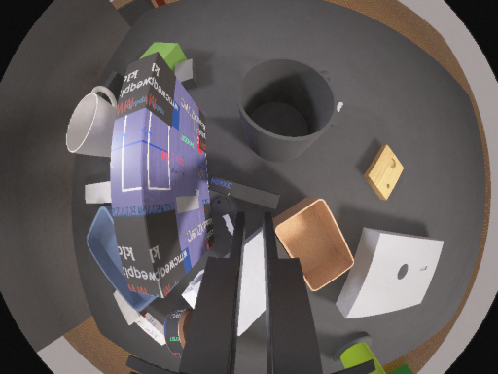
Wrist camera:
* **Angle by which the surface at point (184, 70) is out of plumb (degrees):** 90
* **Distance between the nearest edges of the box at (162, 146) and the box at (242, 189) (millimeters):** 13
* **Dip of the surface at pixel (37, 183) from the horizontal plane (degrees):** 90
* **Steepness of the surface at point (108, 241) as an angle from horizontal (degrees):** 0
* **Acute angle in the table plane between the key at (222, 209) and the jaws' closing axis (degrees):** 66
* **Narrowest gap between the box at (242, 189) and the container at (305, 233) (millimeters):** 15
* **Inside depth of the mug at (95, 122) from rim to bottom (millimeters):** 89
